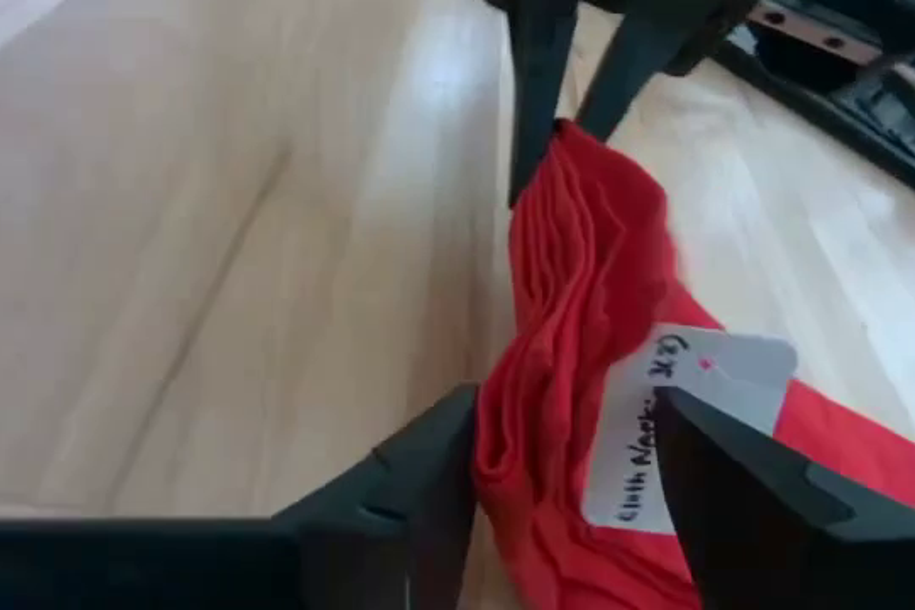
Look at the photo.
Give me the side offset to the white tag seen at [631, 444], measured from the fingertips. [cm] right 1
